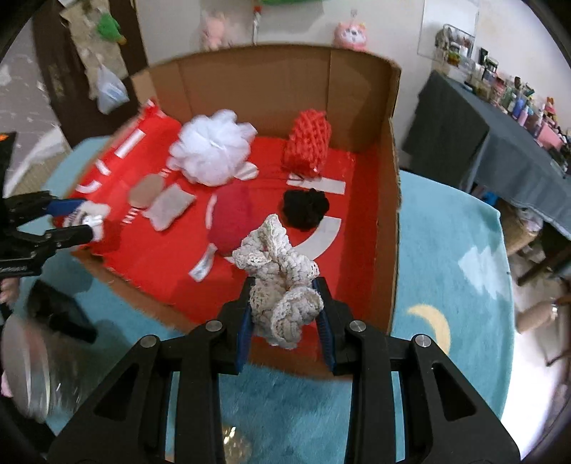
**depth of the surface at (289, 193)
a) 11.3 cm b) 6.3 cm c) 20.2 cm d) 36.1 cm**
c)

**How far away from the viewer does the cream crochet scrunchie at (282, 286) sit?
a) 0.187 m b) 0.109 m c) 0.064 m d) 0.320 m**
b)

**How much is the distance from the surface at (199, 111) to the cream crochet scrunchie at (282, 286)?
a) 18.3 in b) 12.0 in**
b)

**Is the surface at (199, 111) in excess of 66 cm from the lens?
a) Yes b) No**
b)

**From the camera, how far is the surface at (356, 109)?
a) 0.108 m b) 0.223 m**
b)

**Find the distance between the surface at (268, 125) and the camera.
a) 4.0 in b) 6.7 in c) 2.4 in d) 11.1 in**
d)

